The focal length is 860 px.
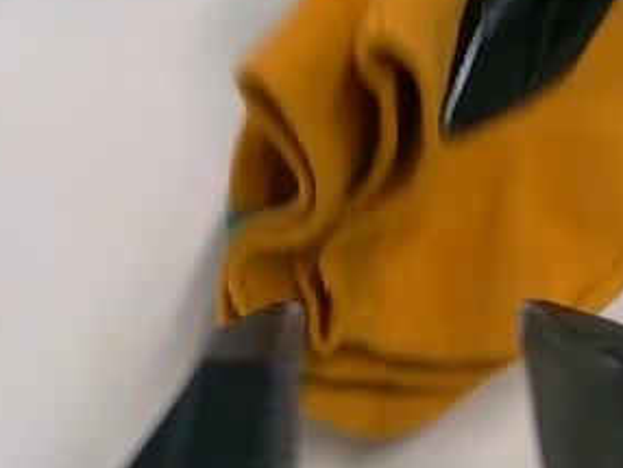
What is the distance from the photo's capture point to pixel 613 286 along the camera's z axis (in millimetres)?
184

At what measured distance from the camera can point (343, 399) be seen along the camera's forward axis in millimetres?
161

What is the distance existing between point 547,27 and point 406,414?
0.249 feet

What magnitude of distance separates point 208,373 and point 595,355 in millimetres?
36

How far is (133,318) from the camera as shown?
19.4 centimetres

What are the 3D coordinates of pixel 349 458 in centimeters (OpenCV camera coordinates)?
(0.8, 4.4, 16.9)

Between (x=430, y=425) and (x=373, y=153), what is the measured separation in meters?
0.07

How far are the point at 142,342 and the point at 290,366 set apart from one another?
115mm

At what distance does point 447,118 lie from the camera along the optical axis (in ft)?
0.45

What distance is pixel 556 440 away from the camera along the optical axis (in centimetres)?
8.8

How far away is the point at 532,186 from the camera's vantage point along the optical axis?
183mm

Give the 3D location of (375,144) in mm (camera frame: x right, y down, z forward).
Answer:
(10, -14, 136)

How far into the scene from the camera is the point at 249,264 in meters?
0.15

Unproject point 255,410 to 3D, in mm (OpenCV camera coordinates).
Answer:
(-5, 15, 72)

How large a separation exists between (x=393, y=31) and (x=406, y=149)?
21 millimetres

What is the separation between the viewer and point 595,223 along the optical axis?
7.34 inches

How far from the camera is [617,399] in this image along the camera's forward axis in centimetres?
7.1

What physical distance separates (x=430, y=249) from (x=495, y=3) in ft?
0.16
